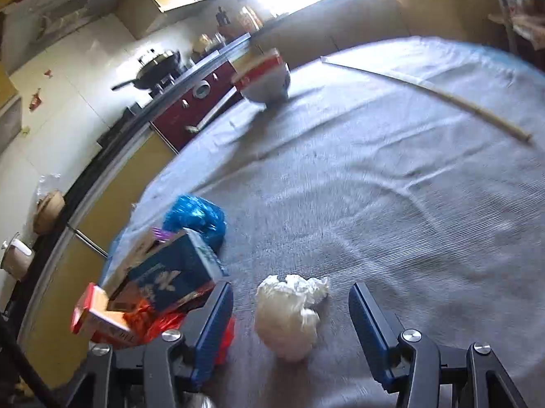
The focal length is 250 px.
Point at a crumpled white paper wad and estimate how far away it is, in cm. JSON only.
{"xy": [291, 316], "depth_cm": 13.0}
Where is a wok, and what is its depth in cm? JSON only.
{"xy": [157, 64], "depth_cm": 93.2}
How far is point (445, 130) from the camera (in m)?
0.203
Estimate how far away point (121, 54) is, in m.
1.033
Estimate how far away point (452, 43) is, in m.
0.313
